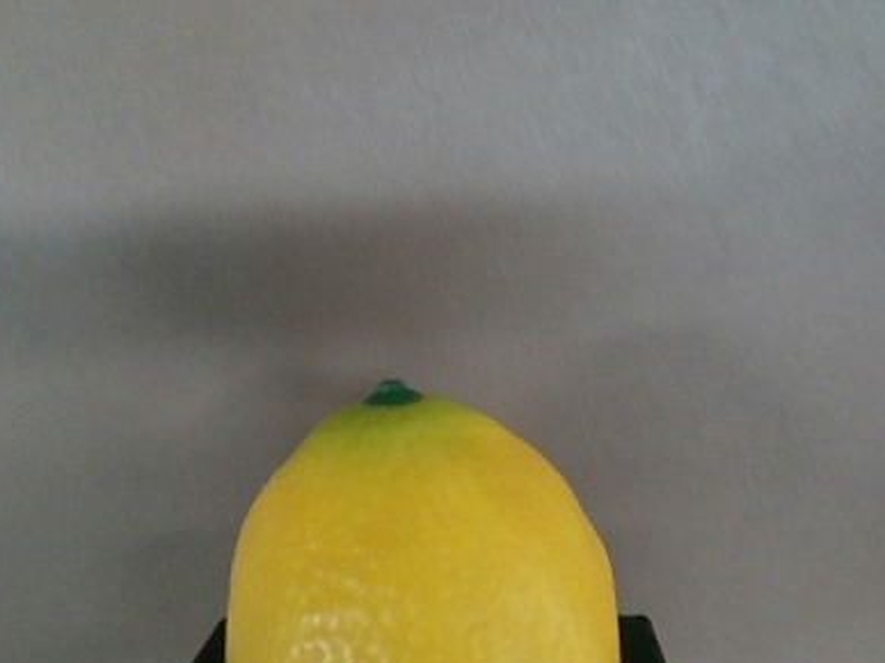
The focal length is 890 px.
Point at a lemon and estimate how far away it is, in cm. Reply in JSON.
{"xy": [424, 616], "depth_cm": 11.1}
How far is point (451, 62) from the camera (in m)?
0.18
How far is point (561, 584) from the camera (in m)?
0.12
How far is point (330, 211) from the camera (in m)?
0.18
